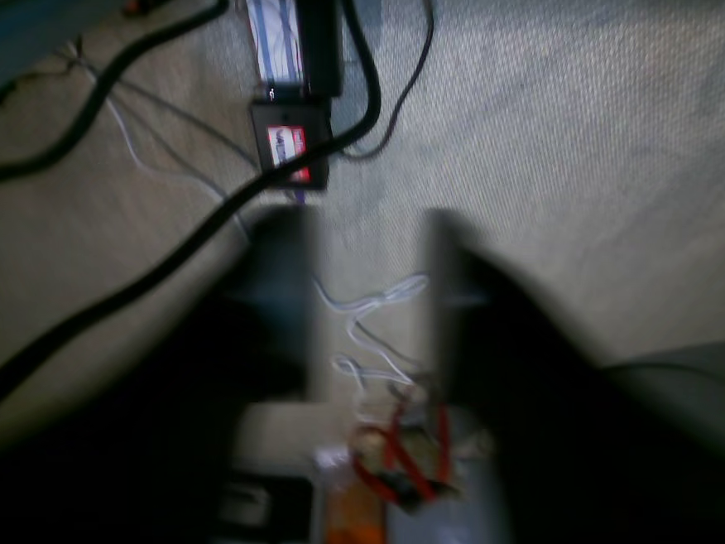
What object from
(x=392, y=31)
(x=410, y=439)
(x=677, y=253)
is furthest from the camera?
(x=410, y=439)

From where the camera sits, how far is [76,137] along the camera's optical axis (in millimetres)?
691

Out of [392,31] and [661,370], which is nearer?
[392,31]

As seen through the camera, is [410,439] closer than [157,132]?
No

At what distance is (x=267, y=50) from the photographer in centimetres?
56.5

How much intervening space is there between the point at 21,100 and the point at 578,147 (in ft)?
2.701

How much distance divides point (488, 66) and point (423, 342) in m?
0.606

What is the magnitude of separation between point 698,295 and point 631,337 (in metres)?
0.163

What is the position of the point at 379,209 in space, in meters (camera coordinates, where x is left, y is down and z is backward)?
(-0.029, -0.107, -0.777)

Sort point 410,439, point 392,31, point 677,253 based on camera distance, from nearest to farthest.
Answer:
point 392,31 < point 677,253 < point 410,439

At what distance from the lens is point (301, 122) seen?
0.589 metres

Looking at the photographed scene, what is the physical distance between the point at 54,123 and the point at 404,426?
105.5 centimetres

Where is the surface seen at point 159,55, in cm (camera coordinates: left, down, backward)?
(27.0, -28.7, -60.6)

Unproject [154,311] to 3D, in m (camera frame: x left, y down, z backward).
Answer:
(0.438, 0.084, -0.957)

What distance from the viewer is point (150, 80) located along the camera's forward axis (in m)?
0.629

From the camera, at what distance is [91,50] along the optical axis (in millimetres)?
604

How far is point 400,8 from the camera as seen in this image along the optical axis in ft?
1.852

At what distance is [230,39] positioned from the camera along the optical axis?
0.591 metres

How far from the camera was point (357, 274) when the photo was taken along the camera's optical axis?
2.905ft

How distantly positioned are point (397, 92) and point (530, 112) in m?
0.196

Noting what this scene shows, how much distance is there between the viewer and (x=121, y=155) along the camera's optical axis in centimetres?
71.0
